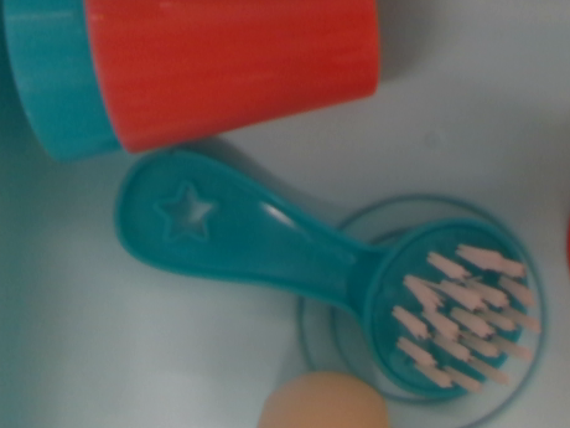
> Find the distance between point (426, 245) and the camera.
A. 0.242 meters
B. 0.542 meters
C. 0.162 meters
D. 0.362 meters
C.
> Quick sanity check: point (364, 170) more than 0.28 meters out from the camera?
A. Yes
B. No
B.
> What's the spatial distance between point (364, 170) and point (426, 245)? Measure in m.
0.026 meters
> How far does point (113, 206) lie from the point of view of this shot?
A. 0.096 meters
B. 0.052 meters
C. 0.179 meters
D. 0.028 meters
C.
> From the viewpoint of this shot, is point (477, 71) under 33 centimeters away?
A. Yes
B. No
A.
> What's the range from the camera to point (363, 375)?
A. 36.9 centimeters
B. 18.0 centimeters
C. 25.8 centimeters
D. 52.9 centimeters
B.
